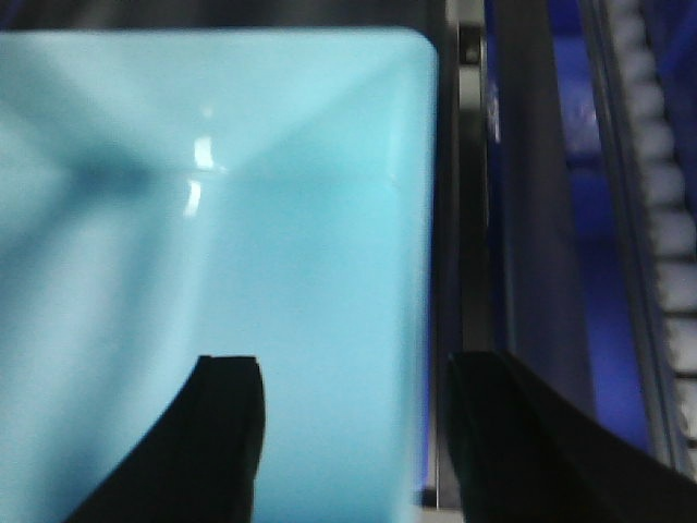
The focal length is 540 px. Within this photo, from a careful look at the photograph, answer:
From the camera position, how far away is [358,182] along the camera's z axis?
0.996 feet

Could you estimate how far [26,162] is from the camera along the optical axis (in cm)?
32.4

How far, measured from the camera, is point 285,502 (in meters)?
0.250

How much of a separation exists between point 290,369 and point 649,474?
0.216 metres

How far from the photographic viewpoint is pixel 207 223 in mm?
303

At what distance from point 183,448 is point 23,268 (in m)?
0.276

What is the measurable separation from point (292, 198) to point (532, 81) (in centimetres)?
17.4

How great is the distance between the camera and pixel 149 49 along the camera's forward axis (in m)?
0.249

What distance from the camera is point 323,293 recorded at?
0.922 feet

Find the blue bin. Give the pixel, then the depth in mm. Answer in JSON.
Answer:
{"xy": [218, 195], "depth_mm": 309}

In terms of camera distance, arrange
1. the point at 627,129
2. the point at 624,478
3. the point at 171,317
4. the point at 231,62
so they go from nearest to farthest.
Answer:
1. the point at 624,478
2. the point at 231,62
3. the point at 171,317
4. the point at 627,129

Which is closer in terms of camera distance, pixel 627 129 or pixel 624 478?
pixel 624 478

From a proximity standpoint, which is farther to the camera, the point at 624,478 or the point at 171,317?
the point at 171,317

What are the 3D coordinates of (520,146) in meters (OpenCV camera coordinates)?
(0.103, -0.059, 0.327)

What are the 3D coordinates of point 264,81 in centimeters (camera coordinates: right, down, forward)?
(-4.0, -7.7, 25.6)

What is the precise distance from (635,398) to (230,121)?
27.9 cm

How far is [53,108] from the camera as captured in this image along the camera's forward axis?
28.5cm

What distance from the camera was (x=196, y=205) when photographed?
0.308 m
